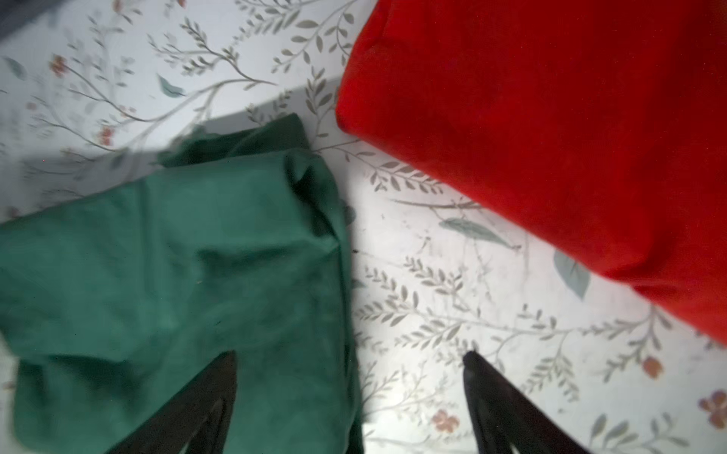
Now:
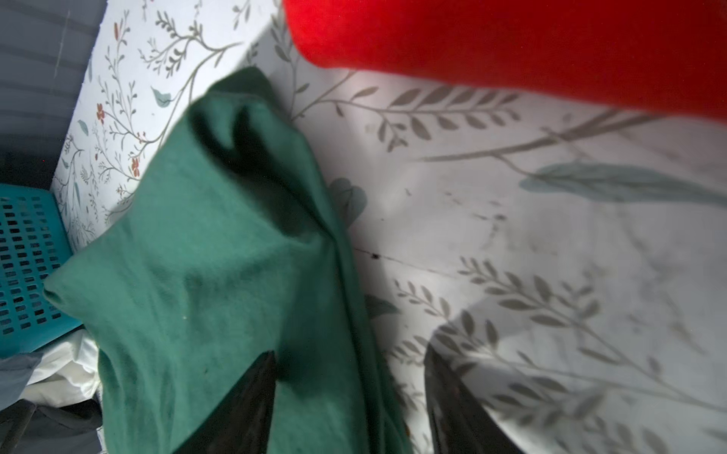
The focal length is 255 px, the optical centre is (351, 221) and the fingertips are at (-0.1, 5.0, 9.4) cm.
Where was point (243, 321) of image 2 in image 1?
[260, 288]
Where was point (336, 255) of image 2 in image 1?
[339, 253]
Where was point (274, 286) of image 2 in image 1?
[289, 266]
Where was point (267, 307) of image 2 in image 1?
[282, 279]
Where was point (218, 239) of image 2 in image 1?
[249, 229]
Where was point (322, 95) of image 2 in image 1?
[337, 145]
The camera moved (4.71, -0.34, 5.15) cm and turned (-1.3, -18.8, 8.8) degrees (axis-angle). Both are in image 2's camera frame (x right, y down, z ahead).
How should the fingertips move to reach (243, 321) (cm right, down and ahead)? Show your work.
Same point in image 1: (260, 288)
Lens distortion: small
Without the rotation = (260, 288) rotated by (1.3, 18.8, -8.8) degrees = (357, 285)
Parallax in x = 357 − 243 = 114 px
Pixels from centre = 357 − 351 = 6 px
Depth = (focal length × move right − pixels from centre × move ahead) / parallax = (255 × 4.71 − 6 × 5.15) / 114 = (1201.05 − 30.9) / 114 = 1170.15 / 114 = 10.3 cm
Right of the camera ≈ -4.4 cm
Down from the camera ≈ 3.8 cm
Offset = (right, down, depth) − fingertips = (-4.4, 3.8, 10.3) − (-0.1, 5.0, 9.4) = (-4.3, -1.2, 0.9) cm
If I closed now, would that point be between the fingertips? maybe
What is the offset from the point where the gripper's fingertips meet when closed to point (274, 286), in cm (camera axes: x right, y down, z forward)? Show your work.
Same point in image 1: (289, 266)
Lens distortion: small
Without the rotation = (289, 266) rotated by (1.3, 18.8, -8.8) degrees = (381, 262)
Parallax in x = 381 − 274 = 107 px
Pixels from centre = 381 − 351 = 30 px
Depth = (focal length × move right − pixels from centre × move ahead) / parallax = (255 × 4.71 − 30 × 5.15) / 107 = (1201.05 − 154.5) / 107 = 1046.55 / 107 = 9.8 cm
Right of the camera = (x − centre x) × depth / focal length = (274 − 351) × 9.8 / 255 = -3.0 cm
Down from the camera = (y − centre y) × depth / focal length = (286 − 221) × 9.8 / 255 = 2.5 cm
Offset = (right, down, depth) − fingertips = (-3.0, 2.5, 9.8) − (-0.1, 5.0, 9.4) = (-2.9, -2.5, 0.4) cm
If I closed now, would that point be between the fingertips? no
